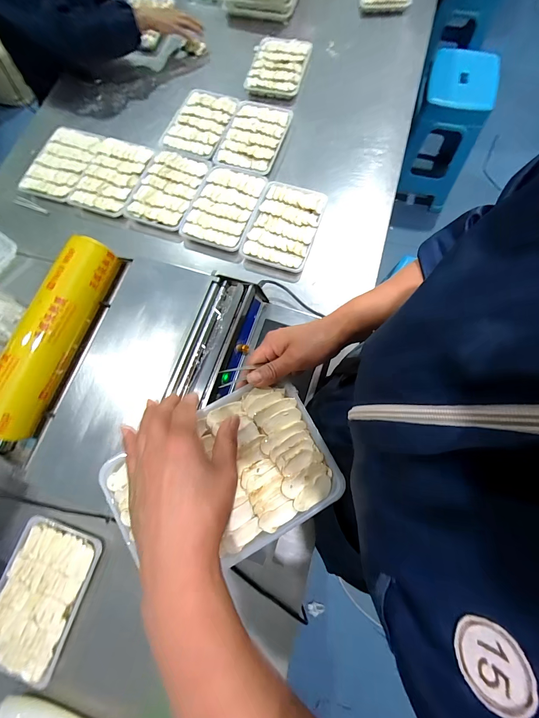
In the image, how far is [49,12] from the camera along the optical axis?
864mm

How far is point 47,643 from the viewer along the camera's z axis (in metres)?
0.498

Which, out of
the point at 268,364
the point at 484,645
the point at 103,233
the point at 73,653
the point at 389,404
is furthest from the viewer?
the point at 103,233

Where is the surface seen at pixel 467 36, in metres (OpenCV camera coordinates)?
(1.111, -1.811, 1.633)

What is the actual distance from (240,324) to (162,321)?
155mm

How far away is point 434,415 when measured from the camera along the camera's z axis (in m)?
0.170

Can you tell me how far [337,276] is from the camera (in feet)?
3.402

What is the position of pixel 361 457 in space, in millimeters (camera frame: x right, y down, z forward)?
(66, 71, 209)

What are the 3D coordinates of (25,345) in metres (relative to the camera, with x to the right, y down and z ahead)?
(-0.447, -0.024, 0.532)

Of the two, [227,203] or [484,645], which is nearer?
[484,645]

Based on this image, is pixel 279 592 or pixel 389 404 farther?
pixel 279 592

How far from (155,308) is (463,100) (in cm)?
151.8

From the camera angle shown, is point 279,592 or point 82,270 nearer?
point 279,592

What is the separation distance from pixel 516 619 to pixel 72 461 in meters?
0.577

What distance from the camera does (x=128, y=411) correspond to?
52.5cm

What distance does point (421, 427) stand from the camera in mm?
173

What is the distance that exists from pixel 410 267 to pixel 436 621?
1.078 ft

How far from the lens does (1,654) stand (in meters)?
0.500

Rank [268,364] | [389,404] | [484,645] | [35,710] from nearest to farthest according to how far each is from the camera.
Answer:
[484,645] → [389,404] → [268,364] → [35,710]

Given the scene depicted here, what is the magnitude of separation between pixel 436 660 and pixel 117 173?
40.42 inches

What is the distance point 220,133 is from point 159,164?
187mm

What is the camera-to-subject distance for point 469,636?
5.25 inches

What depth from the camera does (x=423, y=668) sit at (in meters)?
0.142
